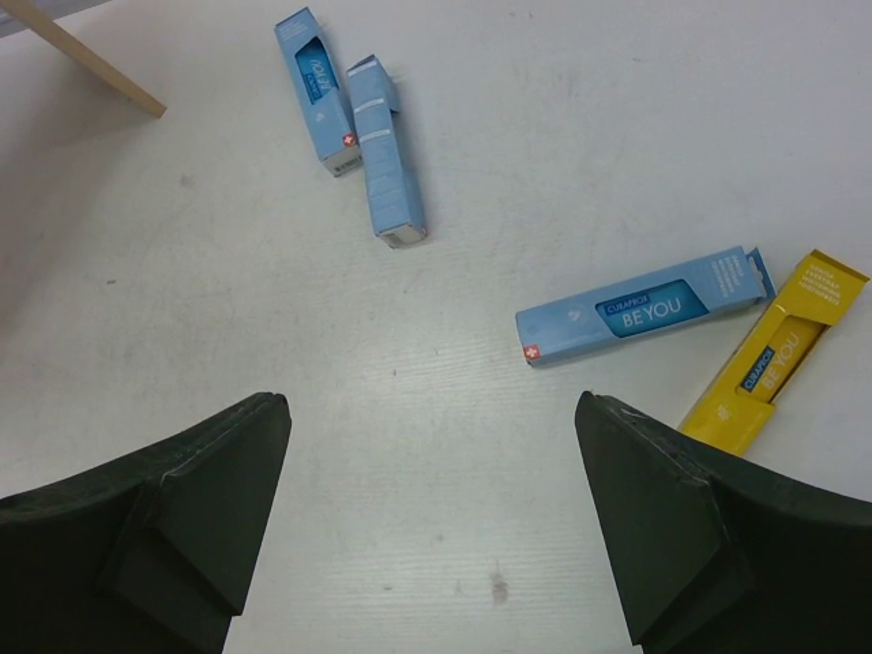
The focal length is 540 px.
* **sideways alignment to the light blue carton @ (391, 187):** 0.030 meters left
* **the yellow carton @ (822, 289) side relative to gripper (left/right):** Right
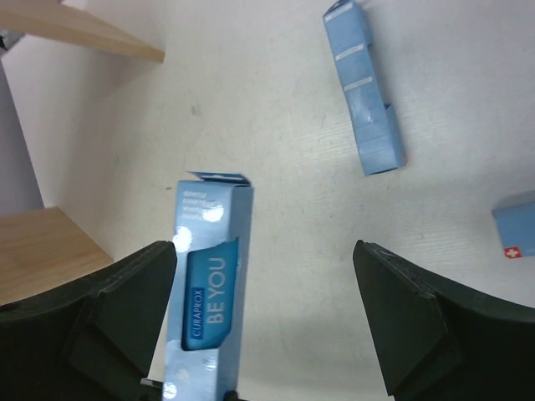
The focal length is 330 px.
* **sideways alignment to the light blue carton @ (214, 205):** 0.027 meters left
